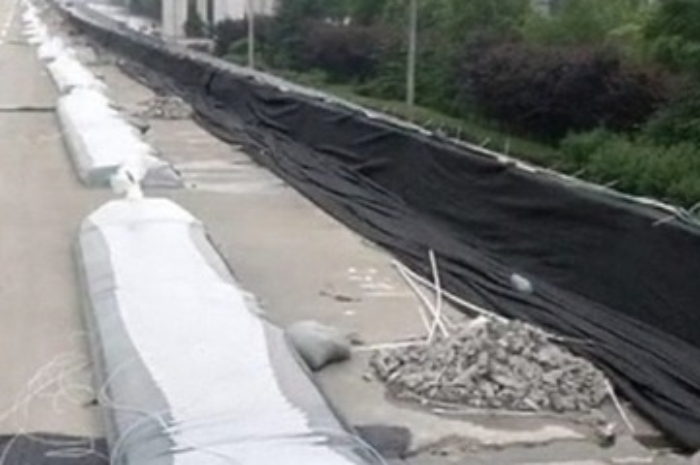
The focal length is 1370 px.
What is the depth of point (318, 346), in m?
7.94
